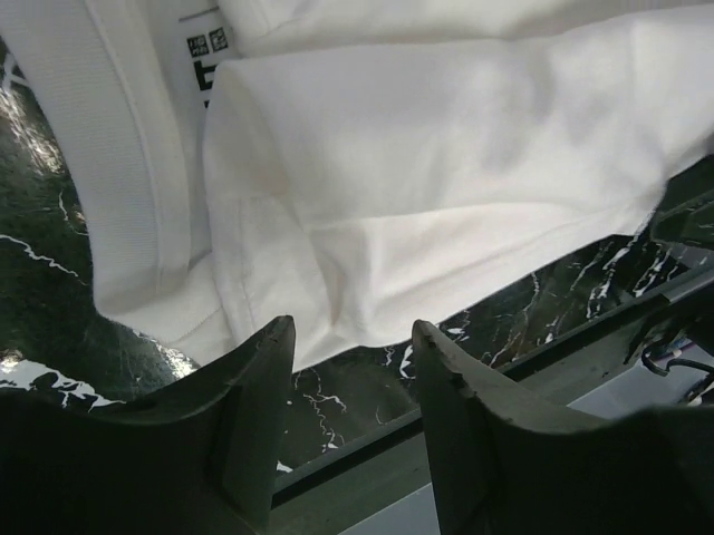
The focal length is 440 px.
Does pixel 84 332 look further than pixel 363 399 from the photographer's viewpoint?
No

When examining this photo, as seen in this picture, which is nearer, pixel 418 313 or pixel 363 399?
pixel 418 313

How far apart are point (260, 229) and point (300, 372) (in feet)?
0.340

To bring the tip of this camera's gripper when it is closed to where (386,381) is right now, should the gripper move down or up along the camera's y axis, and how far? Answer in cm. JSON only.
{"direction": "down", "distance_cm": 5.1}

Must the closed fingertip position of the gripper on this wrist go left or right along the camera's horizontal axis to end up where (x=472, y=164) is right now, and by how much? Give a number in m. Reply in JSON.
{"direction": "right", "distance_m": 0.039}

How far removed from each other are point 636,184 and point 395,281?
13.0 cm

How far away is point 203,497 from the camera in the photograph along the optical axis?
66 mm

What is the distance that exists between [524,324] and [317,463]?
0.179 metres

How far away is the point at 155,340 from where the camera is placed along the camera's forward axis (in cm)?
17.1

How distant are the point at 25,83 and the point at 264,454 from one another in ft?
0.350

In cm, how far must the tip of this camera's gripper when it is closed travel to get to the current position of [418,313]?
5.9

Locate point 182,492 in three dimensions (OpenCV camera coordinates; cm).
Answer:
(-2.5, 3.1, 6.1)

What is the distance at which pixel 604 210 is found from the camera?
209mm

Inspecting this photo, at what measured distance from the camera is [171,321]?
0.516 feet

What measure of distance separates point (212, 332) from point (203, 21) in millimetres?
108

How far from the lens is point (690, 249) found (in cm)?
37.2

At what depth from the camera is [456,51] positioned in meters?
0.128

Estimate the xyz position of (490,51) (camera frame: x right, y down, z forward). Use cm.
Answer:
(4.0, -6.7, 13.2)

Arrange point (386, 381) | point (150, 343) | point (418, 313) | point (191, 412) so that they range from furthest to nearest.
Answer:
point (386, 381), point (418, 313), point (150, 343), point (191, 412)

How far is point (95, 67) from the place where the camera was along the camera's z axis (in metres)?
0.106

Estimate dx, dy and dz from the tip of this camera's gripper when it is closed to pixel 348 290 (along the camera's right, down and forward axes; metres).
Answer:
(-0.002, -0.012, 0.032)

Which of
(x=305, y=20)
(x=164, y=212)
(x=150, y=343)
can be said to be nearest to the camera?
(x=305, y=20)

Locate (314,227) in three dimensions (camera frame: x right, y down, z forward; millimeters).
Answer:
(-16, -16, 159)

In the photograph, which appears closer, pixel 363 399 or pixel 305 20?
pixel 305 20

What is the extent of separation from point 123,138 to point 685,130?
0.774 ft

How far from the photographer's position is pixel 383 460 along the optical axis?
1.165ft

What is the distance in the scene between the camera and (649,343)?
45.7 cm
